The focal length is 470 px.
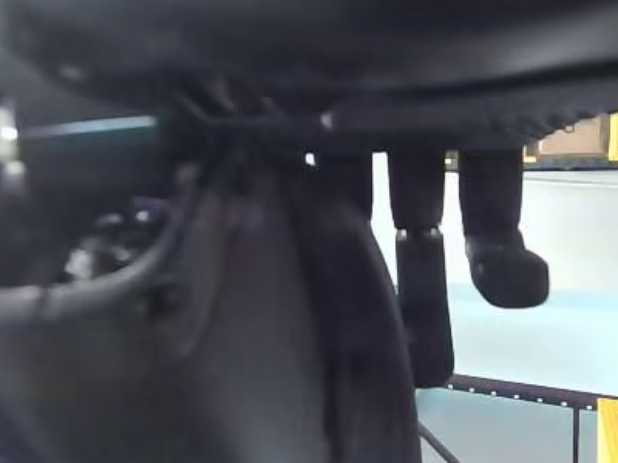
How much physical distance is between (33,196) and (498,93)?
0.197 feet

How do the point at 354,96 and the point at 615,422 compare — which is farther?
the point at 615,422

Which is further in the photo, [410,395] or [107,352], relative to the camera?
[410,395]

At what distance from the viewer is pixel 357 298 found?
82mm

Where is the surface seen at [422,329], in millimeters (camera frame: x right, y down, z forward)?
(31, 27, 127)

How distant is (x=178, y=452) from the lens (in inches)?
2.46

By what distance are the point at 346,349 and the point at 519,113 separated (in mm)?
48

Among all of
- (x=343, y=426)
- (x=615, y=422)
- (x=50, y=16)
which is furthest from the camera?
(x=615, y=422)

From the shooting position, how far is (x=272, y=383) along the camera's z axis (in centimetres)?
6.8

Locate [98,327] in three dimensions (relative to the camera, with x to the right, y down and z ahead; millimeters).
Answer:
(-23, 11, 53)

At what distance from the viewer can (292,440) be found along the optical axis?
0.238 feet

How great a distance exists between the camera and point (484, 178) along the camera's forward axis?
11.5 centimetres

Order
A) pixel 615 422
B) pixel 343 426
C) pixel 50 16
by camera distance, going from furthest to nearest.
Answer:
pixel 615 422 > pixel 343 426 > pixel 50 16

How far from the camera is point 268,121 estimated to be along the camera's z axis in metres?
0.07

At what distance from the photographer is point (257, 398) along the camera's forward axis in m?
0.07

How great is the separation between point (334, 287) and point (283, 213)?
17mm

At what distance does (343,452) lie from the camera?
8.4 cm

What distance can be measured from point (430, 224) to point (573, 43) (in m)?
0.07

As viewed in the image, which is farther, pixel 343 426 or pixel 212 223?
pixel 343 426

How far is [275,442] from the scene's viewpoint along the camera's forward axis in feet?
0.23

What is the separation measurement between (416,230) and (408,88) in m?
0.07

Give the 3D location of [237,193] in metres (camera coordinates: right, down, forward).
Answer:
(-0.009, -0.005, 0.062)

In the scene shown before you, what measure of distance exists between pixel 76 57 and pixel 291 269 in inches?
1.56
